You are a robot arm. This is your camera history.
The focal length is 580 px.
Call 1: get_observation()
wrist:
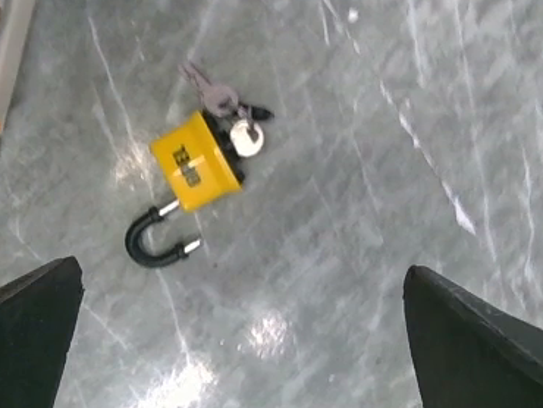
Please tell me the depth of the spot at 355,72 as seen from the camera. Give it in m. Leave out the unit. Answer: 0.343
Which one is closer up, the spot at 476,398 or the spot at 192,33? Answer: spot at 476,398
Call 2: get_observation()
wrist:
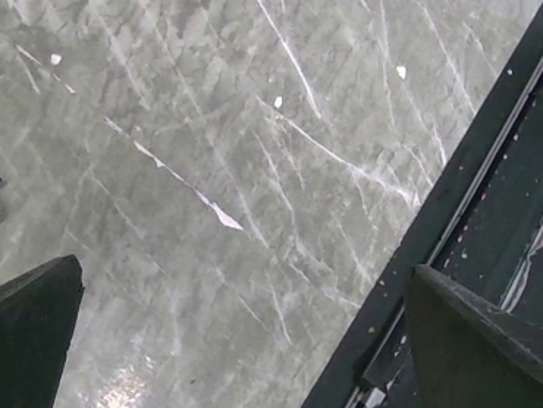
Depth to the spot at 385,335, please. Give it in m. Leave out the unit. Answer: 0.412
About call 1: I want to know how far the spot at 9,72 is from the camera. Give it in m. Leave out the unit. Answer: 0.310
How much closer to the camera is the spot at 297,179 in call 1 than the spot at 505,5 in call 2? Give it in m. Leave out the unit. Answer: 0.138
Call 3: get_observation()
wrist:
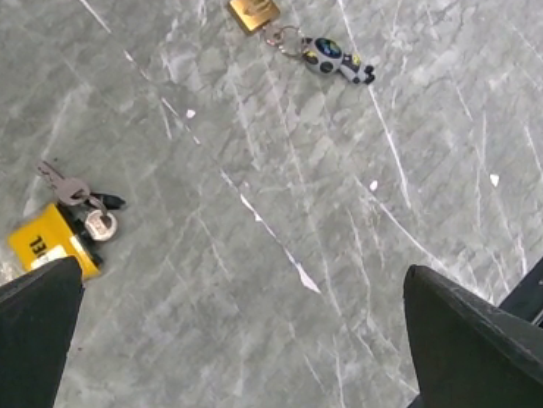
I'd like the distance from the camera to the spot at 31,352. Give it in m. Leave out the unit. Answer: 0.117
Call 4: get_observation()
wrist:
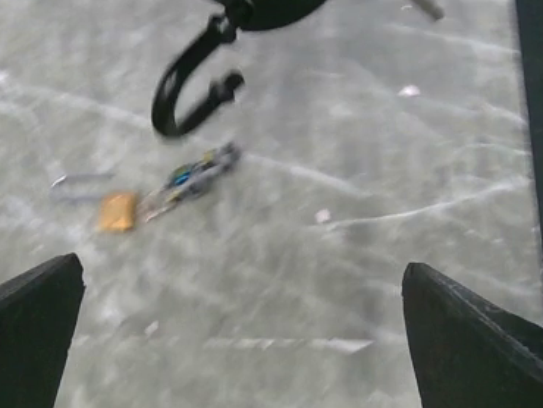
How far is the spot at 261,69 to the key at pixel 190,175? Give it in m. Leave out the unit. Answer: 0.103
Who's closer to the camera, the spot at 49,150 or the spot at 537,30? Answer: spot at 537,30
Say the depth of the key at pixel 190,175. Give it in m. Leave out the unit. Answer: 0.406
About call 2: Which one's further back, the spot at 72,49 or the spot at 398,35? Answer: spot at 398,35
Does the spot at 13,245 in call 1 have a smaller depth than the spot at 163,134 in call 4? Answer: no
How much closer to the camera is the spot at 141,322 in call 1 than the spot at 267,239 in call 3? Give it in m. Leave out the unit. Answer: 0.059
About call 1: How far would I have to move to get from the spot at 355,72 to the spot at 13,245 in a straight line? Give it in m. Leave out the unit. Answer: 0.223
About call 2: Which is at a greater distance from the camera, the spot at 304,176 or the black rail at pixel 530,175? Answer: black rail at pixel 530,175
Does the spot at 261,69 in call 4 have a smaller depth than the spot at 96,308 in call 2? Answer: no
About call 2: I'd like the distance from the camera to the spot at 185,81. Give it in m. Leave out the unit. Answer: 0.364
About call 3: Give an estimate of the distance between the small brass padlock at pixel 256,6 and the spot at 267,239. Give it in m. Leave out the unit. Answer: 0.166
